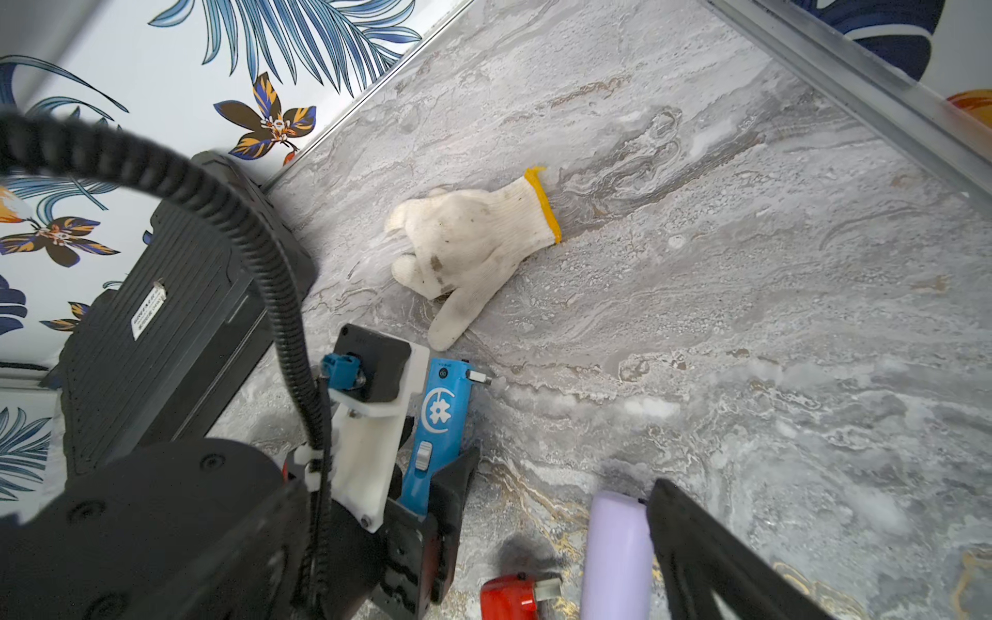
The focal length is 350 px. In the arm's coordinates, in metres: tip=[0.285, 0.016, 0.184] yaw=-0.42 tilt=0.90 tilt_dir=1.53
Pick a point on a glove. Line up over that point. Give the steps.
Glove: pixel (473, 231)
Where the gripper would land: (588, 464)
Error right in the picture ≈ -0.082 m
Error up in the picture ≈ 0.183 m
Picture right, in the arm's axes = (cos(yaw), sin(yaw)) = (cos(-0.42), sin(-0.42)) = (0.913, -0.408)
Picture up, in the arm's axes = (-sin(yaw), cos(yaw)) = (0.408, 0.913)
Move = error right × picture right + error up × picture up = -0.082 × (0.913, -0.408) + 0.183 × (0.408, 0.913) = (0.000, 0.201) m
Goal = tip + move = (0.285, 0.016) + (0.000, 0.201) = (0.285, 0.217) m
Length of the move = √(0.000² + 0.201²) = 0.201 m
Lined up already (within 0.02 m)? 0.201 ≥ 0.02, so no
